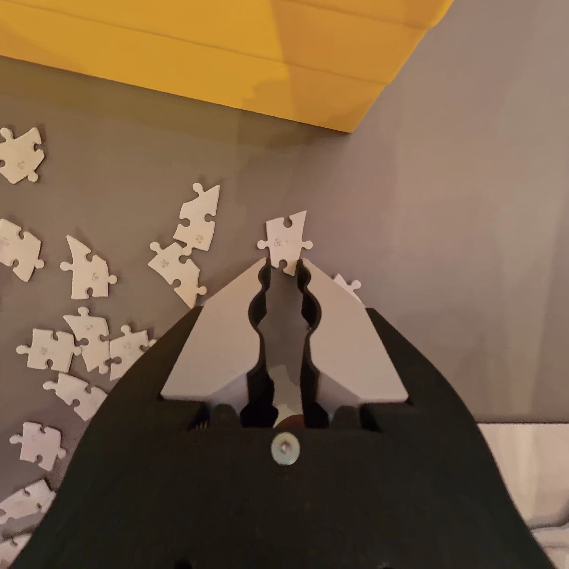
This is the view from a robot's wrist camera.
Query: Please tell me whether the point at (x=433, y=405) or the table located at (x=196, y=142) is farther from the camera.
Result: the table located at (x=196, y=142)
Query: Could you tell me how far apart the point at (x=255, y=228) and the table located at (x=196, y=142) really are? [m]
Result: 0.064 m
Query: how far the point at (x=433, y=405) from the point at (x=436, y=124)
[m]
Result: 0.162 m
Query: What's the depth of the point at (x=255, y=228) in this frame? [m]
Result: 0.154 m
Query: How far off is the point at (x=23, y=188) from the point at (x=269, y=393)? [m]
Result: 0.208 m
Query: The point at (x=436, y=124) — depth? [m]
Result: 0.145 m
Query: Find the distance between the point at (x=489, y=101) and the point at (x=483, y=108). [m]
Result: 0.005 m
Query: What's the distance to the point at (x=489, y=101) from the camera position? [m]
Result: 0.142 m
